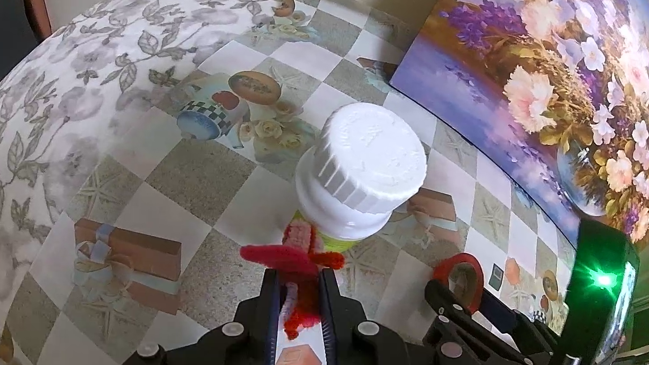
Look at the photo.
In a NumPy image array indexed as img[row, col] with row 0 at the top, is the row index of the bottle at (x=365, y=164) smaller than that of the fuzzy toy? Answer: Yes.
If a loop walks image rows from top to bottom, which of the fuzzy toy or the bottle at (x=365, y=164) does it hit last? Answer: The fuzzy toy.
